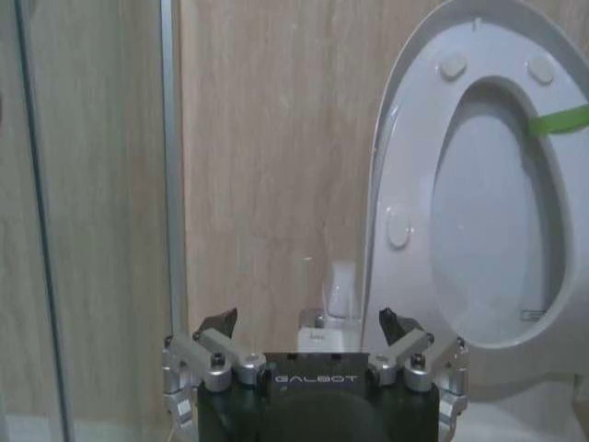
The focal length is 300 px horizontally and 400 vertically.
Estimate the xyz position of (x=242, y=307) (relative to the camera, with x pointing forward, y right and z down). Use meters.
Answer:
(0.726, -0.134, 0.145)

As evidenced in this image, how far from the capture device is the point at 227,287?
0.719 meters

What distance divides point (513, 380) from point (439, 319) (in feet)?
0.589

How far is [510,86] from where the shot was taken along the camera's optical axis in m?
0.457

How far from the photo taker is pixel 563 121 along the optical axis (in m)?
0.433

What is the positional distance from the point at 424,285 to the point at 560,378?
0.284 metres

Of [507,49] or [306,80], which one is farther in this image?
[306,80]

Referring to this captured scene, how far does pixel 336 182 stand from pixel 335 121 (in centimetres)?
10.4

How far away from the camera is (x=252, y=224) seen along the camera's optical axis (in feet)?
2.300

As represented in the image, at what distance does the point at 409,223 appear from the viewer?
0.429 m

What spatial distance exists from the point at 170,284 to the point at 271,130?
365 millimetres

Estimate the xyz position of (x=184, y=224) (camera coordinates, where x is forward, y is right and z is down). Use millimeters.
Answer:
(712, -270, -6)

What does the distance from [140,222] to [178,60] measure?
286 millimetres

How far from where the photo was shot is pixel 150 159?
66.4cm

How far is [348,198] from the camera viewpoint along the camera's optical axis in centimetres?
69.1

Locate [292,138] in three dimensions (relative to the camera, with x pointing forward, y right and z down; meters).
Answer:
(0.678, -0.012, -0.152)

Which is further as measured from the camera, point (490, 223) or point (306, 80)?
point (306, 80)

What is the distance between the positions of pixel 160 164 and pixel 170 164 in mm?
22

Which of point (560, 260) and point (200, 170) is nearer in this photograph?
point (560, 260)

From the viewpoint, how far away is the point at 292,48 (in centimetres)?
65.8

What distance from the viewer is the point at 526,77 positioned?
45.0cm
